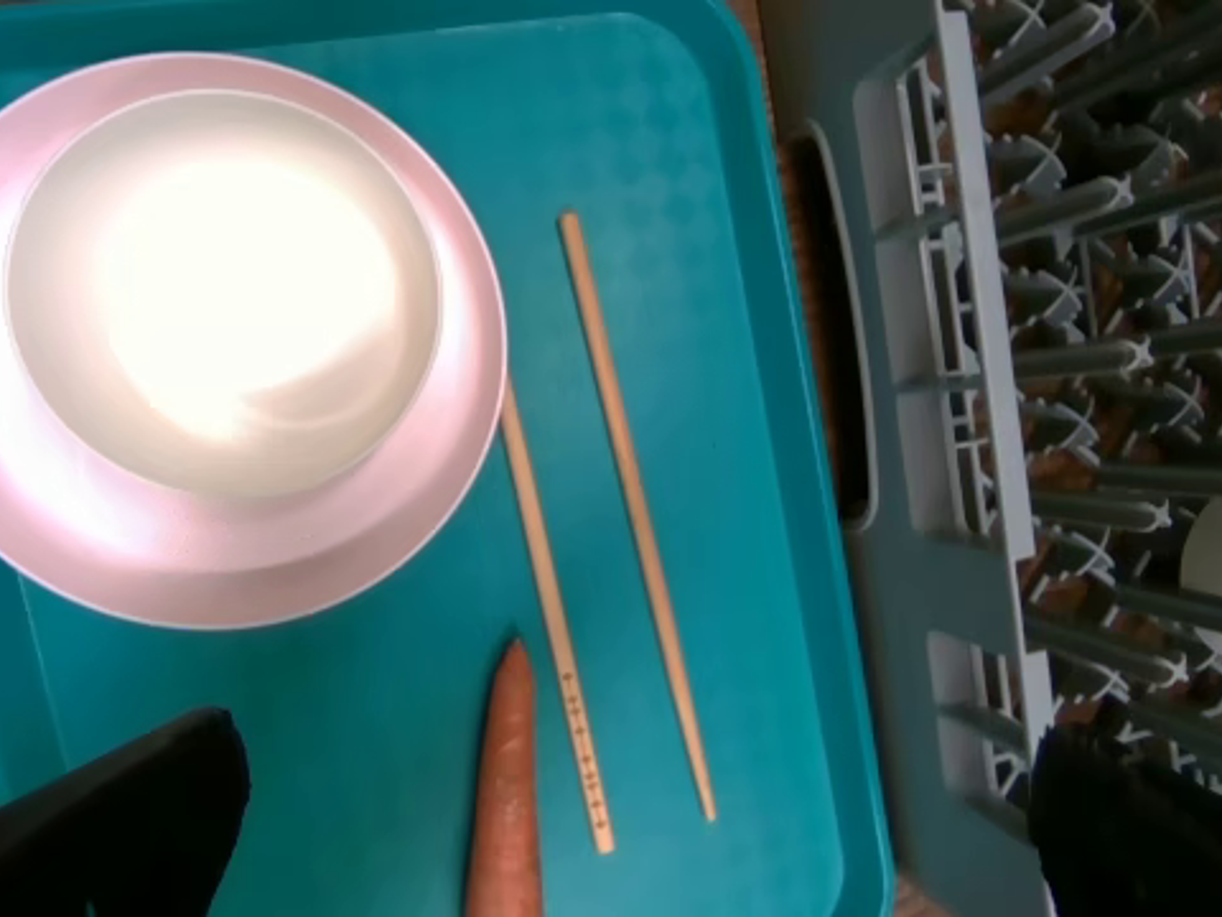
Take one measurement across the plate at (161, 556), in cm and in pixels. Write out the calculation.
Real size ≈ 18.5 cm
Edge pixels: (196, 54), (196, 627)
Apparent size = 627 - 54 = 573 px
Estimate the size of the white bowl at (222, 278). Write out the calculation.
Real size ≈ 13.6 cm
Edge pixels: (133, 472), (313, 112)
Apparent size = √((313 - 133)² + (472 - 112)²) = 402 px
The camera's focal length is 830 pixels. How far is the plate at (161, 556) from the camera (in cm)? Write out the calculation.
Distance from the camera = focal length × real size / apparent size = 830 × 18.5 / 573 = 26.8 cm
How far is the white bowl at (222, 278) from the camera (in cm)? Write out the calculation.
Distance from the camera = focal length × real size / apparent size = 830 × 13.6 / 402 = 28.1 cm
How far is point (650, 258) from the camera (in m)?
0.315
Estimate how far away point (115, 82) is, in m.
0.260
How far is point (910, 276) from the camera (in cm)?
27.4
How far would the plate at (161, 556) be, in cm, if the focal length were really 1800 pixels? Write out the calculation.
Distance from the camera = focal length × real size / apparent size = 1800 × 18.5 / 573 = 58.1 cm
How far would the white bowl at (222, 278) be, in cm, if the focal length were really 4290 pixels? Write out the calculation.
Distance from the camera = focal length × real size / apparent size = 4290 × 13.6 / 402 = 145.1 cm
